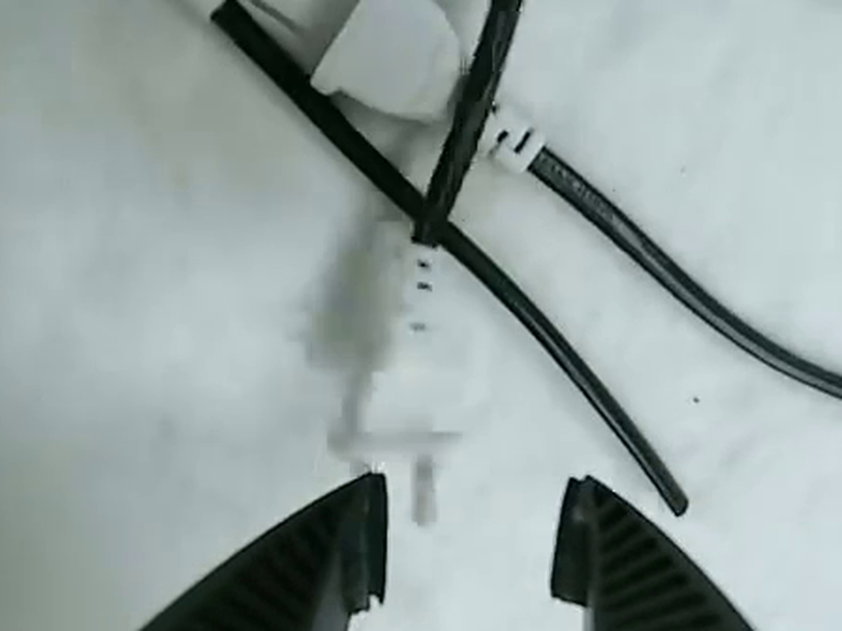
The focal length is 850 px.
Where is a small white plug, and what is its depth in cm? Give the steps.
Pixel: (397, 59)
Endpoints: (350, 16), (457, 82)
Size in pixels = sqrt((457 - 350)^2 + (82 - 16)^2) = 126 px
Real size ≈ 2.1 cm
Distance = focal length * real size / size in pixels = 850 * 2.1 / 126 = 14.2 cm
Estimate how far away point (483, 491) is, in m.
0.177
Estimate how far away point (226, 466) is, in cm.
17.4
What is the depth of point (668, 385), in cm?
16.8
